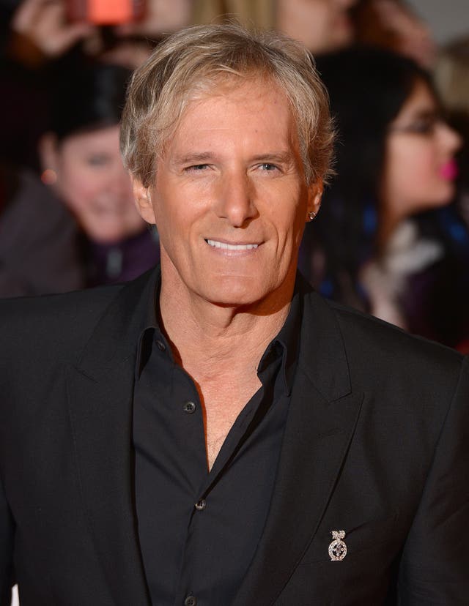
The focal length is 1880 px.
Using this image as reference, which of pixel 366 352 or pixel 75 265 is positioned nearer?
pixel 366 352

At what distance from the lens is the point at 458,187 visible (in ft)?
24.5

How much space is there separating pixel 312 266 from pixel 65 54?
124 cm

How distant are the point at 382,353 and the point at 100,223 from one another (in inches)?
141

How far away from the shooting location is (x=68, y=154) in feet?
22.3

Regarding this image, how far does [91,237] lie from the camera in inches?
275

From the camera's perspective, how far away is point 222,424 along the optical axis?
3.31 meters

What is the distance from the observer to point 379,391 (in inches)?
133

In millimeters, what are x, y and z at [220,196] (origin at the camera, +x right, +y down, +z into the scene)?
(-22, -176, 3099)

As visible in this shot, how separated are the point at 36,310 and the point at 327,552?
77 centimetres

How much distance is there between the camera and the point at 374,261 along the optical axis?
7.35 metres

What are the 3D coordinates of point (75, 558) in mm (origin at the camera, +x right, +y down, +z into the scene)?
(-271, 436, 3205)

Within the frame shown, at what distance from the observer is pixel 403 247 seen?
741 cm

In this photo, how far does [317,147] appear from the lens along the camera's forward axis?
11.1 ft

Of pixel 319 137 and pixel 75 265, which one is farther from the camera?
pixel 75 265

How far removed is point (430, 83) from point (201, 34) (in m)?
4.03

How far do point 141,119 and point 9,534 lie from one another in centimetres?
79

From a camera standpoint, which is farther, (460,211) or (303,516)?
(460,211)

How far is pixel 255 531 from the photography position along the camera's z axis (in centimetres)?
318

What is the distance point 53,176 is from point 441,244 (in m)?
1.66

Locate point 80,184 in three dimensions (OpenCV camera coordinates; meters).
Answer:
(-0.56, -0.44, 6.87)
